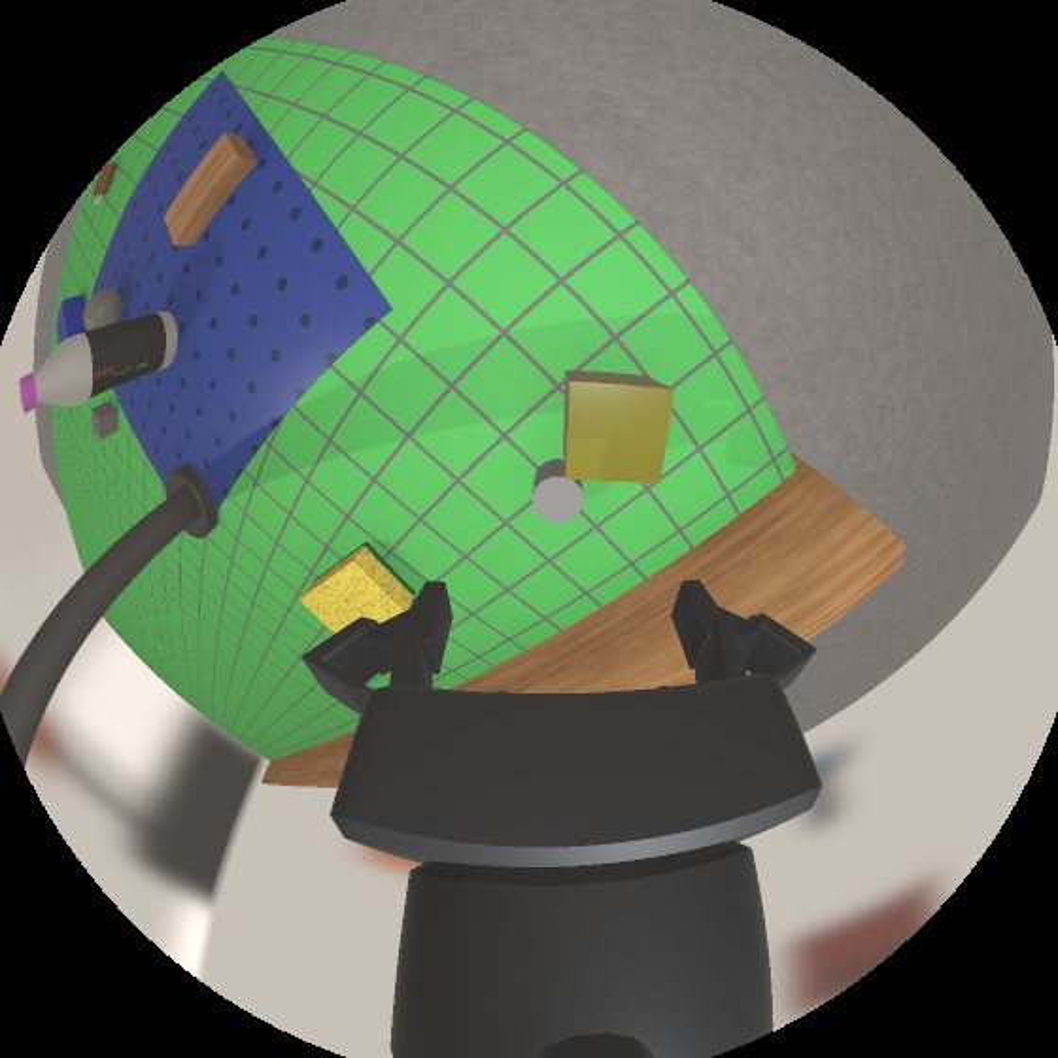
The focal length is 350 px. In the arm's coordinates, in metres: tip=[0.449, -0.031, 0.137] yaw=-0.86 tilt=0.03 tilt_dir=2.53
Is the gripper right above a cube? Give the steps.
Cube: at (614, 427)
Going straight down, the gripper lands at: (558, 459)
Gap right in the picture: about 0.028 m
Gap up in the picture: about 0.040 m
Picture right, in the arm's axes = (cos(yaw), sin(yaw)) = (cos(-0.86), sin(-0.86)) = (0.652, -0.758)
Picture up, in the arm's axes = (-sin(yaw), cos(yaw)) = (0.758, 0.652)
Move = gap right * picture right + gap up * picture up = 0.028 * (0.652, -0.758) + 0.040 * (0.758, 0.652) = (0.049, 0.005) m
New position = tip + move = (0.449, -0.031) + (0.049, 0.005) = (0.498, -0.026) m
Length of the move = sqrt(0.049^2 + 0.005^2) = 0.049 m
Lined up (within 0.02 m)? 0.049 >= 0.02, so no
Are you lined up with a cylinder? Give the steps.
Cylinder: at (556, 494)
Going straight down, the gripper lands at: (558, 459)
Gap right in the picture: about -0.002 m
Gap up in the picture: about -0.013 m
Picture right, in the arm's axes = (cos(yaw), sin(yaw)) = (cos(-0.86), sin(-0.86)) = (0.652, -0.758)
Picture up, in the arm's axes = (-sin(yaw), cos(yaw)) = (0.758, 0.652)
Move = gap right * picture right + gap up * picture up = -0.002 * (0.652, -0.758) + (-0.013) * (0.758, 0.652) = (-0.011, -0.007) m
New position = tip + move = (0.449, -0.031) + (-0.011, -0.007) = (0.438, -0.038) m
Length of the move = sqrt((-0.011)^2 + (-0.007)^2) = 0.013 m
Lined up (within 0.02 m)? 0.013 < 0.02, so yes
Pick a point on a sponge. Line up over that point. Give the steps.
Sponge: at (358, 590)
Going straight down, the gripper lands at: (558, 459)
Gap right in the picture: about -0.173 m
Gap up in the picture: about -0.106 m
Picture right, in the arm's axes = (cos(yaw), sin(yaw)) = (cos(-0.86), sin(-0.86)) = (0.652, -0.758)
Picture up, in the arm's axes = (-sin(yaw), cos(yaw)) = (0.758, 0.652)
Move = gap right * picture right + gap up * picture up = -0.173 * (0.652, -0.758) + (-0.106) * (0.758, 0.652) = (-0.193, 0.062) m
New position = tip + move = (0.449, -0.031) + (-0.193, 0.062) = (0.256, 0.031) m
Length of the move = sqrt((-0.193)^2 + 0.062^2) = 0.203 m
Lined up already (within 0.02 m)? 0.203 >= 0.02, so no
